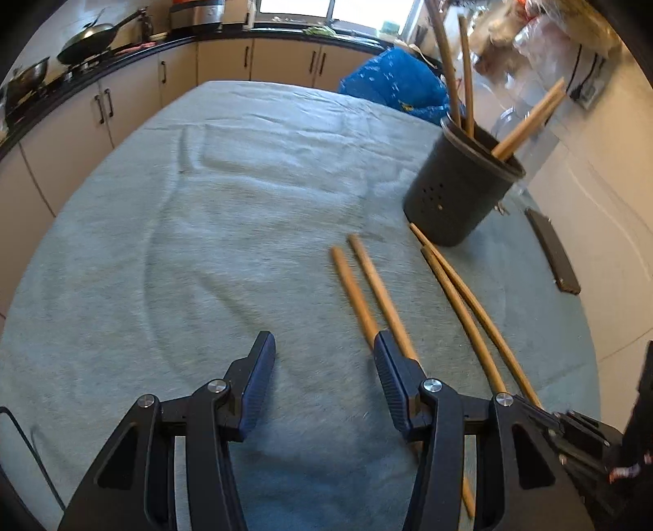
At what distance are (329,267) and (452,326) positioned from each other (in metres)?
0.10

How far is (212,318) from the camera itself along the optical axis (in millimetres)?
136

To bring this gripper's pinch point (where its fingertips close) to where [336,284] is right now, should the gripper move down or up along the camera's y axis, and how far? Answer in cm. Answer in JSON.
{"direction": "up", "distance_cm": 2.7}

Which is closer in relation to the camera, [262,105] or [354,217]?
[354,217]

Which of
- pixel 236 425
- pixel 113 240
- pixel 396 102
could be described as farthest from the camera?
pixel 396 102

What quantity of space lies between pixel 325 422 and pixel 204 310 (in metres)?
0.10

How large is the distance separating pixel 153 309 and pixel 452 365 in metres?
0.20

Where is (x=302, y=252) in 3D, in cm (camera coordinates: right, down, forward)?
(-1.6, -1.4, 17.6)

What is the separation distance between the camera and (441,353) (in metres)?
0.15

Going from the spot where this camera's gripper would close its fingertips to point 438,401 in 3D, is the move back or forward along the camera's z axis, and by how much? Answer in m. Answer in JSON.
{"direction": "back", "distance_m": 0.064}

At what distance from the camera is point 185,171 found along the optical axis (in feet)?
0.65

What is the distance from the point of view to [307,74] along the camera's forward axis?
3.387ft

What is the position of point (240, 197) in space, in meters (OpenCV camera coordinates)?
(-0.069, -0.061, 0.193)

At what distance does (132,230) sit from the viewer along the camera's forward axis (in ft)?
0.50

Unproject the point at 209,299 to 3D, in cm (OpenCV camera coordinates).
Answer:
(-7.1, 1.7, 14.2)

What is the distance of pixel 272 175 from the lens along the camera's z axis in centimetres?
21.7

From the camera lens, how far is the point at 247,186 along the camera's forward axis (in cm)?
20.2

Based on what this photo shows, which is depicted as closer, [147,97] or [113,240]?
[113,240]

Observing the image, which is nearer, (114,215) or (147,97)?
(114,215)

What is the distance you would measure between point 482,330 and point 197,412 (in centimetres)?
20.2

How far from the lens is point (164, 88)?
2.609ft

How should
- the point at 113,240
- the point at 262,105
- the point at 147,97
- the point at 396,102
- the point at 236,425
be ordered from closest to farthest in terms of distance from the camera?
the point at 236,425 → the point at 113,240 → the point at 262,105 → the point at 396,102 → the point at 147,97

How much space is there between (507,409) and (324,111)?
0.40 meters

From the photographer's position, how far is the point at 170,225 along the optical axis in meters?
0.16

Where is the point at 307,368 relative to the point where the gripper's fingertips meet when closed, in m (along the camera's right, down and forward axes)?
(-0.009, 0.019, 0.003)

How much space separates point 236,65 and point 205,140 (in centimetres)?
129.7

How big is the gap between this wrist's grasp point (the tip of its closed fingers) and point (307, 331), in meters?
0.02
